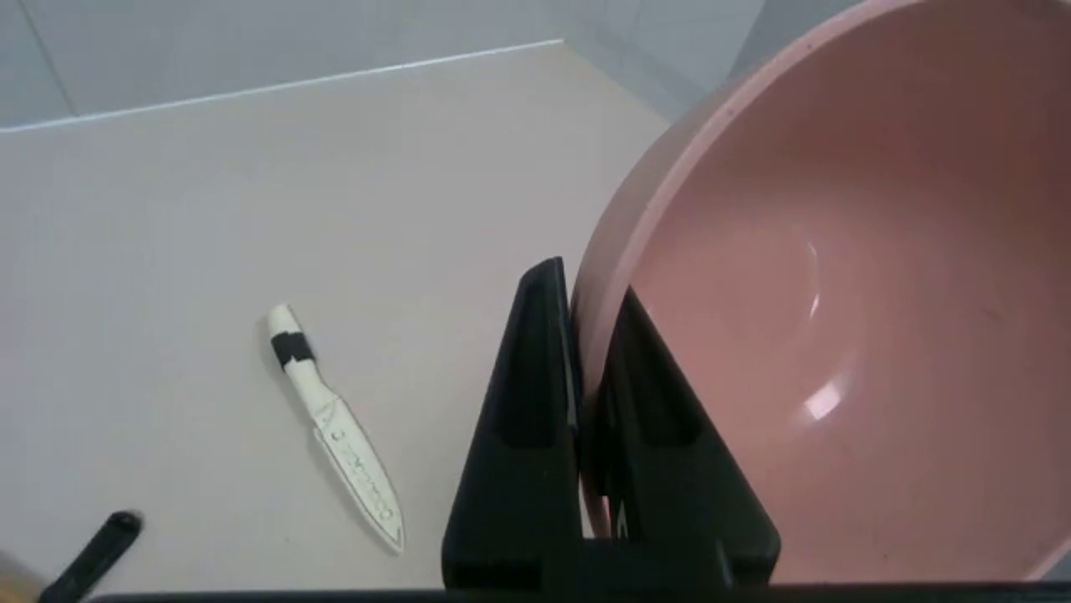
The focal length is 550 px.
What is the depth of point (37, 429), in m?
0.336
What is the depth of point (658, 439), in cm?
7.6
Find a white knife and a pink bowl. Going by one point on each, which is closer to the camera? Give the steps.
White knife: at (335, 426), depth: about 37.0 cm
Pink bowl: at (837, 319), depth: about 16.1 cm
Depths: 16.1 < 37.0
Answer: pink bowl
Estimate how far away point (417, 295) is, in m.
0.475
